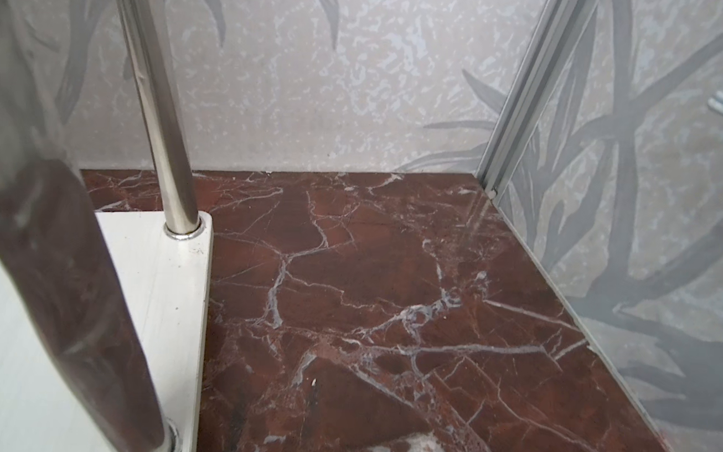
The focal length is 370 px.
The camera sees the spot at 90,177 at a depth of 40.7 centimetres.
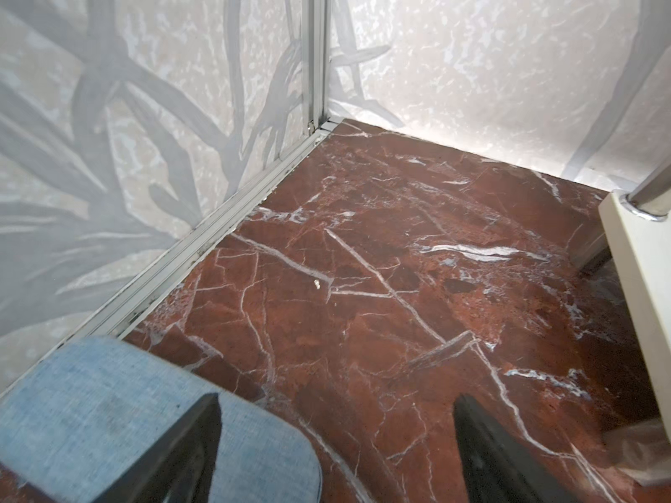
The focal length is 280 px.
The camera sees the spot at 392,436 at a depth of 16.7 centimetres.
